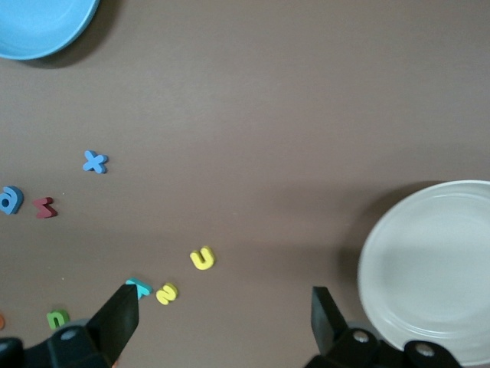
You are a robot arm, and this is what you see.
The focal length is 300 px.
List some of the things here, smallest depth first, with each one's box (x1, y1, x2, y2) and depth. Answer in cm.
white plate: [358, 180, 490, 365], 32.0 cm
blue plate: [0, 0, 100, 60], 33.7 cm
green letter: [47, 309, 70, 330], 39.2 cm

